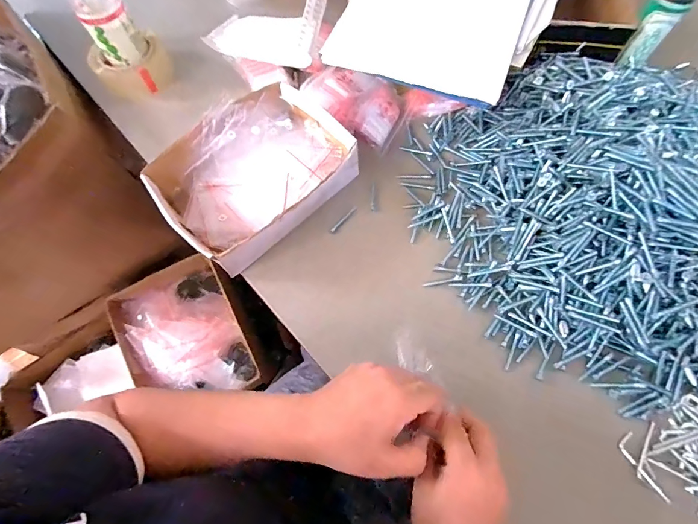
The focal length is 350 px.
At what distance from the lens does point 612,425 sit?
1.209 feet

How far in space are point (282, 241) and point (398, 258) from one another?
0.15 metres

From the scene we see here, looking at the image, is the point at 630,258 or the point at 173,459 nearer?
the point at 173,459

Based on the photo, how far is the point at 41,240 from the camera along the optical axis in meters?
0.59

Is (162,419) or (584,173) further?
(584,173)

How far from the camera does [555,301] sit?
39.4cm

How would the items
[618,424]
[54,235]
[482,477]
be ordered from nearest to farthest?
[482,477] < [618,424] < [54,235]

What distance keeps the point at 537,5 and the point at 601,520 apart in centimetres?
59.0

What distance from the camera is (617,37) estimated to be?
20.07 inches

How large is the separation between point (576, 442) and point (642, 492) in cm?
6.3

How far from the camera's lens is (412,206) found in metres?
0.47

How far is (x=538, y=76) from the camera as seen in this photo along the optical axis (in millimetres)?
466

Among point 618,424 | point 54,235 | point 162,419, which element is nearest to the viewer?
point 162,419

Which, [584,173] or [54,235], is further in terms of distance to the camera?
[54,235]

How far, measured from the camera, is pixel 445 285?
16.73 inches

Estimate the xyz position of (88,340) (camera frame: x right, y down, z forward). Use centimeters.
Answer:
(-63.4, 19.0, 86.1)

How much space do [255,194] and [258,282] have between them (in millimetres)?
113

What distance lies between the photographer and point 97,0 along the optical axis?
1.543 feet

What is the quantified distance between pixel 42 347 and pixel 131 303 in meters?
0.23

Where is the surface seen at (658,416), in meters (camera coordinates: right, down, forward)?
(0.324, 0.162, 0.369)

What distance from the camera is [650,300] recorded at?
1.208 feet

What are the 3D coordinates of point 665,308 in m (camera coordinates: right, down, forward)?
(0.325, 0.048, 0.362)

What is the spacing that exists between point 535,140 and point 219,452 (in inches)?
19.17
